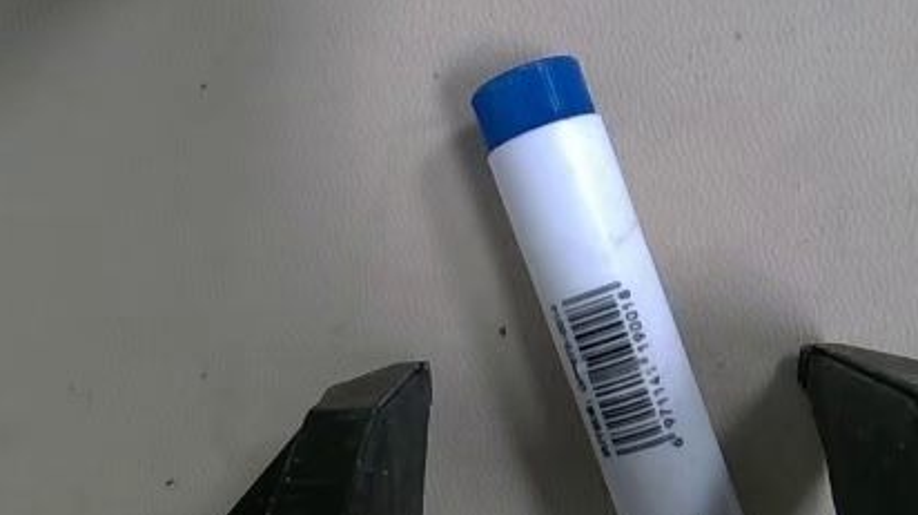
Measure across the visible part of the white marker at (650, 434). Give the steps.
Physical span: about 1.3 cm
Opposite edges: (596, 454), (708, 414)
Span in pixels = sqrt((708 - 596)^2 + (454 - 414)^2) = 119 px
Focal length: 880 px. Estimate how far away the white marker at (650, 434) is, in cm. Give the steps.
Depth = focal length * physical span / span in pixels = 880 * 1.3 / 119 = 9.6 cm
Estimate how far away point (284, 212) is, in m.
0.113
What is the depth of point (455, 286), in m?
0.111
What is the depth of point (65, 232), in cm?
11.5
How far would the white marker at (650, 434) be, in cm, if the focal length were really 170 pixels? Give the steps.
Depth = focal length * physical span / span in pixels = 170 * 1.3 / 119 = 1.9 cm
